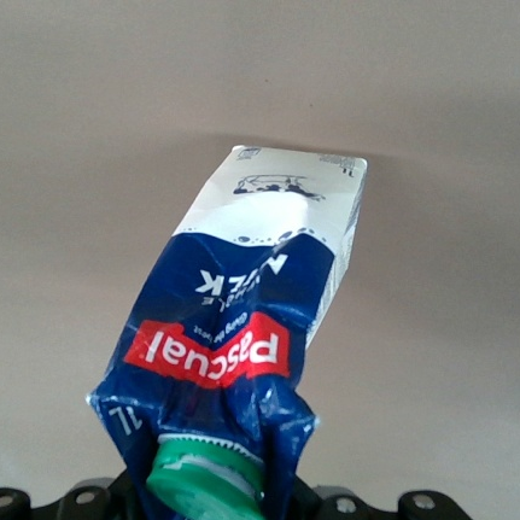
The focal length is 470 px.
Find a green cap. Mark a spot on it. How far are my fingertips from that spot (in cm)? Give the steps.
Where the fingertips would meet: pixel (216, 461), depth ≈ 16.4 cm
Green cap: pixel (208, 481), depth ≈ 10.2 cm
Ahead = object depth − fingertip depth = 10.2 − 16.4 = -6.2 cm
Right of the fingertips ≈ 0.2 cm
Down from the fingertips ≈ -1.8 cm
Distance = √(ahead² + right² + down²) = √((-6.2)² + 0.2² + (-1.8)²) = 6.5 cm
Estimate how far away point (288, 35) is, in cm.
27.7
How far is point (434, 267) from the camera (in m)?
0.35
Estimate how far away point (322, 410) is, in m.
0.45
